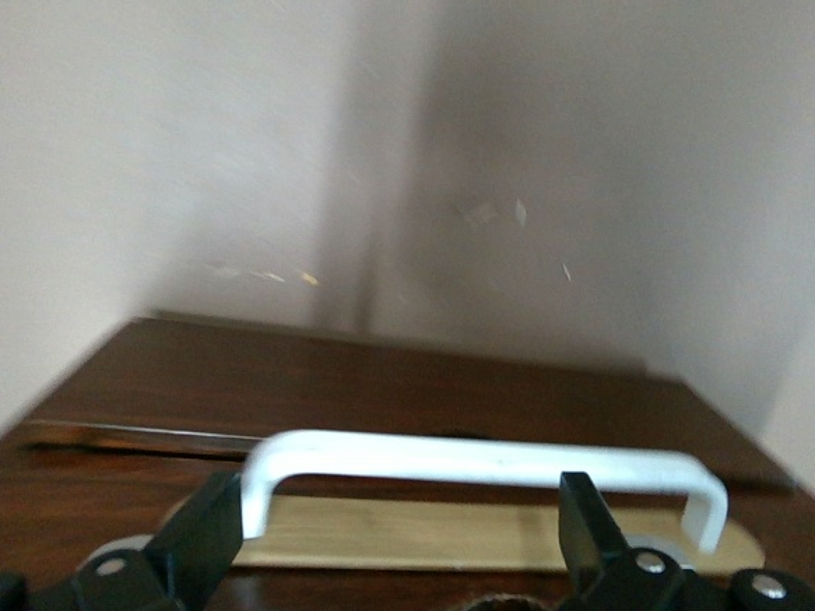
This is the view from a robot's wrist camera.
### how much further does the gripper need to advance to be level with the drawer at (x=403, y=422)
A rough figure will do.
About 7 cm.

